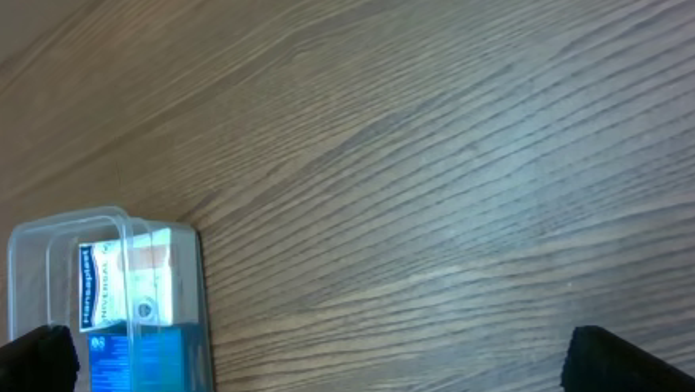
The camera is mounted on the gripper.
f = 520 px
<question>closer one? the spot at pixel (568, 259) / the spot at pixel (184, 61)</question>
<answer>the spot at pixel (568, 259)</answer>
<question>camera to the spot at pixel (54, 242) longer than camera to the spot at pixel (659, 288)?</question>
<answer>yes</answer>
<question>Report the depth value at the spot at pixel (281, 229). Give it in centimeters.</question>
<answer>42.8 centimetres.</answer>
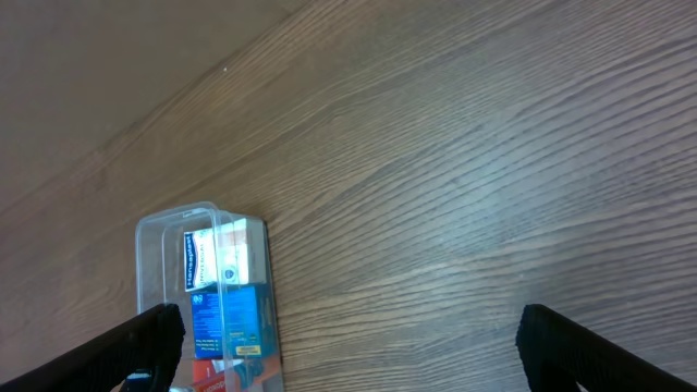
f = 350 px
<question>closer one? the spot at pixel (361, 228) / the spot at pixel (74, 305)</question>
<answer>the spot at pixel (361, 228)</answer>
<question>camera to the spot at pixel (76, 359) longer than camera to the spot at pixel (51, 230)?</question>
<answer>no</answer>
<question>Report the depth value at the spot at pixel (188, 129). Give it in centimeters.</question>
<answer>54.9 centimetres.</answer>
